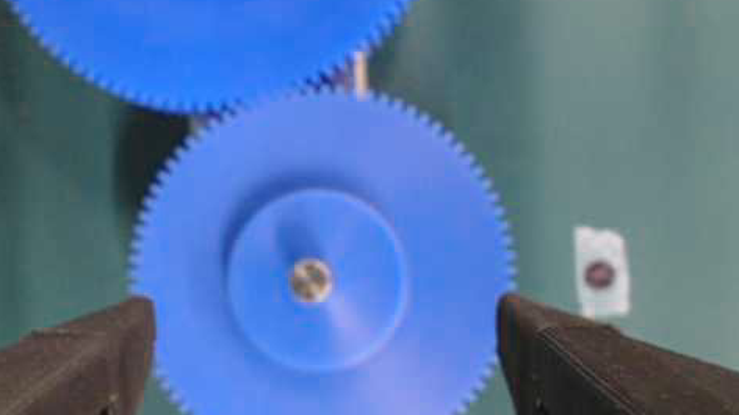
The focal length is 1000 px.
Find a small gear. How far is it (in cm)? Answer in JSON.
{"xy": [321, 277], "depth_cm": 29.0}
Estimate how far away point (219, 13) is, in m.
0.321
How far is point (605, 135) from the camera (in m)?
0.364
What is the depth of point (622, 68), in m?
0.364
